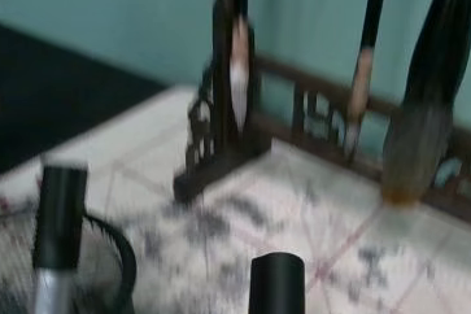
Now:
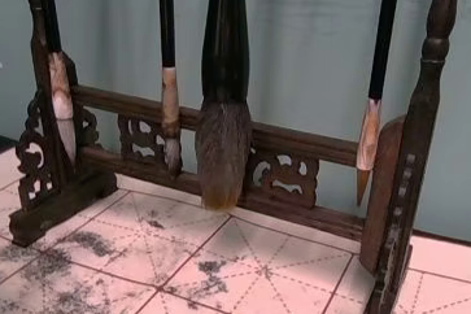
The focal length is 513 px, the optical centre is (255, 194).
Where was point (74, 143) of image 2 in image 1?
[245, 111]
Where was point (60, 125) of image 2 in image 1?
[234, 93]
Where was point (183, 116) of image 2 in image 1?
[371, 100]
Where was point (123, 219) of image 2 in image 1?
[279, 187]
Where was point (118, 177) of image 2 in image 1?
[275, 139]
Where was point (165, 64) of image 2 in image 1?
[363, 44]
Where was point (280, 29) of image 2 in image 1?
out of view
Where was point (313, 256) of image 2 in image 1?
out of view
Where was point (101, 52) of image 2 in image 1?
[268, 4]
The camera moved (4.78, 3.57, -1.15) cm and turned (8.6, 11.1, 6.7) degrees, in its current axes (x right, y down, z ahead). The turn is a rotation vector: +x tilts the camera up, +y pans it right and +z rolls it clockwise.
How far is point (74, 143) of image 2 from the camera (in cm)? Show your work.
Same point in image 1: (245, 111)
Lens distortion: small
Without the rotation = (245, 111) rotated by (-8.6, -11.1, -6.7) degrees = (139, 195)
Shift in x = 139 - 74 = 65 px
Pixels from centre = 139 - 255 = -116 px
Depth = (focal length × move right - pixels from centre × move ahead) / shift = (513 × 4.78 - (-116) × (-1.15)) / 65 = (2452.14 - 133.4) / 65 = 2318.74 / 65 = 35.7 cm
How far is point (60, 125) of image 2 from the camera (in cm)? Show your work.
Same point in image 1: (234, 93)
Lens distortion: small
Without the rotation = (234, 93) rotated by (-8.6, -11.1, -6.7) degrees = (126, 179)
Shift in x = 126 - 60 = 66 px
Pixels from centre = 126 - 255 = -129 px
Depth = (focal length × move right - pixels from centre × move ahead) / shift = (513 × 4.78 - (-129) × (-1.15)) / 66 = (2452.14 - 148.35) / 66 = 2303.79 / 66 = 34.9 cm
